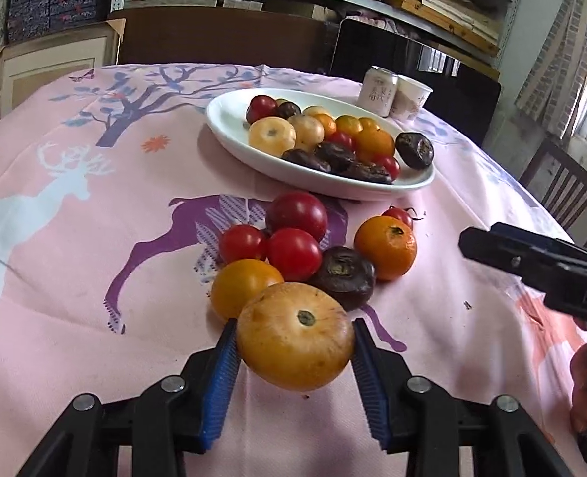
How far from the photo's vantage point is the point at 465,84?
1215mm

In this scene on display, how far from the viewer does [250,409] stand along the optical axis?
0.124 meters

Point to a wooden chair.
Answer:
(567, 192)

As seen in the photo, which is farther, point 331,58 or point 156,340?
point 331,58

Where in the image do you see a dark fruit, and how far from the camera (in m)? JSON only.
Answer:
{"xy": [344, 275], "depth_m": 0.177}

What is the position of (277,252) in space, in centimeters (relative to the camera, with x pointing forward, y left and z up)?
(17.0, 0.9, -0.8)

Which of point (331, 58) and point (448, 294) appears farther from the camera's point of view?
point (331, 58)

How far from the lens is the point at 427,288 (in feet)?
0.696

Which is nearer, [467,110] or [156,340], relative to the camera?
[156,340]

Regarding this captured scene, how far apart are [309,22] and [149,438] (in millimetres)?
1358

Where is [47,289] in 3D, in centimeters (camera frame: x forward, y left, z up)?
(13.7, 14.7, -2.9)

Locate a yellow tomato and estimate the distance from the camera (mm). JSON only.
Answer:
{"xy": [242, 283], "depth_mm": 141}

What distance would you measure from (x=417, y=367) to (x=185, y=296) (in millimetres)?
141

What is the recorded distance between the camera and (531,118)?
1157 mm

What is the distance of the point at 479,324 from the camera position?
0.190m

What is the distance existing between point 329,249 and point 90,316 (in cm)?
14.9

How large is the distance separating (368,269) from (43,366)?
19.4 cm

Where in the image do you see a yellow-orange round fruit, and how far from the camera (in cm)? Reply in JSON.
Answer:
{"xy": [294, 341], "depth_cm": 9.7}

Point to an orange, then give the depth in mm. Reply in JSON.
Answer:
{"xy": [386, 248], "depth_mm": 188}

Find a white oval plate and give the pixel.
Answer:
(230, 132)

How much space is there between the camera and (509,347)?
16.7 centimetres

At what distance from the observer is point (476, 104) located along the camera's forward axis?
1.290m

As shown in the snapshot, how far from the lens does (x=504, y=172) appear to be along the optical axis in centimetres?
46.7
